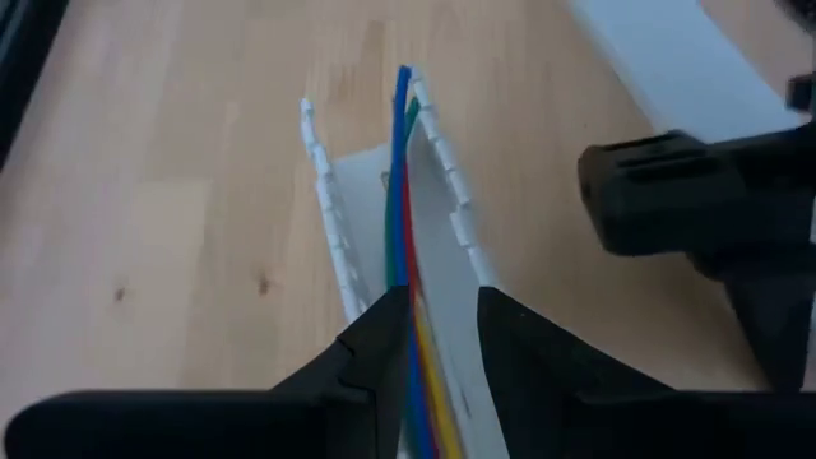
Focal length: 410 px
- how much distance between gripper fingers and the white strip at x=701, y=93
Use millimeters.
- ~175 mm
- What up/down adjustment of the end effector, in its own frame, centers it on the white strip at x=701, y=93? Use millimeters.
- 51 mm up
